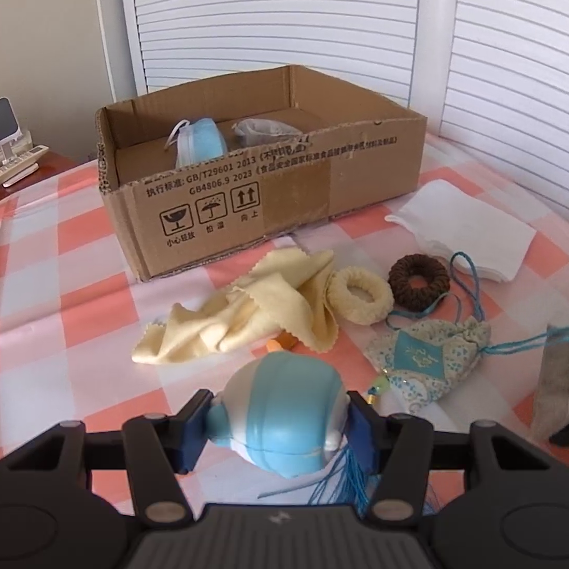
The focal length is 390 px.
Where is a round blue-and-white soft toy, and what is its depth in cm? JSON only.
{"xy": [280, 415], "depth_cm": 12.1}
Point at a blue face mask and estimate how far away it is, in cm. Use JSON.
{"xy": [201, 142], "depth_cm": 33.4}
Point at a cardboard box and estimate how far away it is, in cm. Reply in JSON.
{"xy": [284, 208], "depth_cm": 27.4}
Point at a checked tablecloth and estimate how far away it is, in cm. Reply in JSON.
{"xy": [40, 280], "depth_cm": 27.5}
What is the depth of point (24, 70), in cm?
63.1
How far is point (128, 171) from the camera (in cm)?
36.1
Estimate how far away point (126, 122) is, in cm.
38.8
